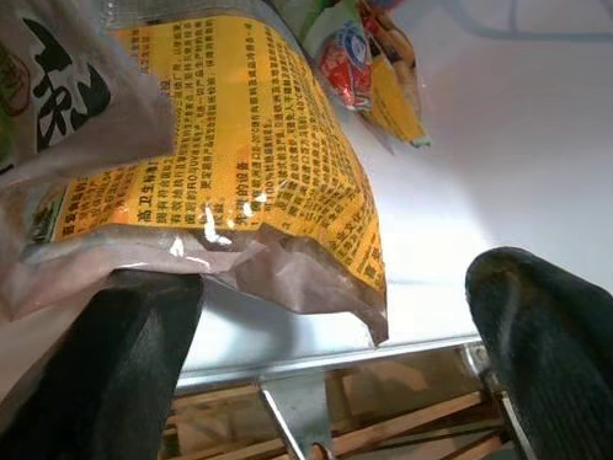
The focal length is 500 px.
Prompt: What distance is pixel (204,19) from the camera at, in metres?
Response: Around 0.120 metres.

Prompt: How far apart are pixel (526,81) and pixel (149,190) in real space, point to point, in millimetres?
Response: roughly 321 millimetres

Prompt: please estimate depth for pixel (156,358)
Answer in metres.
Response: Looks like 0.079 metres.

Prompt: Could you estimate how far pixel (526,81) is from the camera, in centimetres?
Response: It's 33.8 centimetres away.

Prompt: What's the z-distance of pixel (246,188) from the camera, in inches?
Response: Maybe 3.8 inches.

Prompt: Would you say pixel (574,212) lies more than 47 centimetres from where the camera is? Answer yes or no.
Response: no

